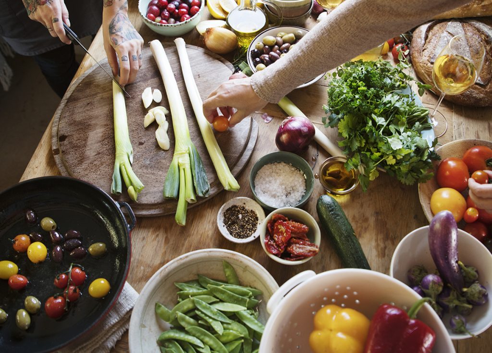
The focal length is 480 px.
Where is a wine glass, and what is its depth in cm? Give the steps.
Location: (457, 68)
Endpoints: (437, 137), (471, 38)
Apparent span = √((471 − 437)² + (137 − 38)²) = 105 px
Real span ≈ 19.4 cm
Depth = focal length × real span ÷ apparent span = 480 × 19.4 ÷ 105 = 88.7 cm
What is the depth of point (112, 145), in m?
0.979
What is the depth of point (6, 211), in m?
0.845
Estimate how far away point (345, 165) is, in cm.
88.0
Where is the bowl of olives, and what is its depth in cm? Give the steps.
Location: (275, 48)
Endpoints: (248, 54), (308, 31)
Apparent span = √((308 − 248)² + (54 − 31)²) = 64 px
Real span ≈ 14.0 cm
Depth = focal length × real span ÷ apparent span = 480 × 14.0 ÷ 64 = 105.0 cm
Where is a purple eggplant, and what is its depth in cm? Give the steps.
Location: (446, 248)
Endpoints: (439, 213), (458, 291)
Apparent span = √((458 − 439)² + (291 − 213)²) = 80 px
Real span ≈ 12.0 cm
Depth = focal length × real span ÷ apparent span = 480 × 12.0 ÷ 80 = 72.0 cm
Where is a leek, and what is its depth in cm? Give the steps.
Location: (182, 147)
Endpoints: (156, 39), (185, 222)
Apparent span = √((185 − 156)² + (222 − 39)²) = 185 px
Real span ≈ 35.9 cm
Depth = focal length × real span ÷ apparent span = 480 × 35.9 ÷ 185 = 93.1 cm
